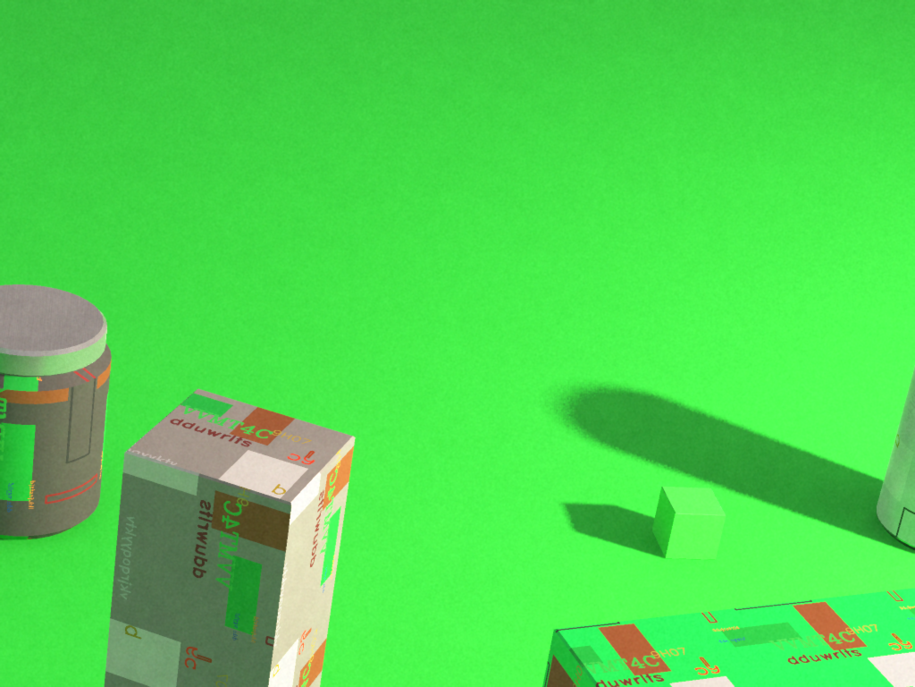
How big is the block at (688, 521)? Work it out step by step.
Actual size ≈ 4.0 cm
Edges: (687, 558), (690, 487)
Apparent size = sqrt((690 - 687)^2 + (558 - 487)^2) = 71 px
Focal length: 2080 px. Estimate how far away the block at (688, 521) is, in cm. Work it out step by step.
Distance = focal length * actual size / apparent size = 2080 * 4.0 / 71 = 117.2 cm
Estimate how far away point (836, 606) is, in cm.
76.1
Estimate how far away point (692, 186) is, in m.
1.718
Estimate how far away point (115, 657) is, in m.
0.837
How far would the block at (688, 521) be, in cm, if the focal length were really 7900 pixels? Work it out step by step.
Distance = focal length * actual size / apparent size = 7900 * 4.0 / 71 = 445.1 cm
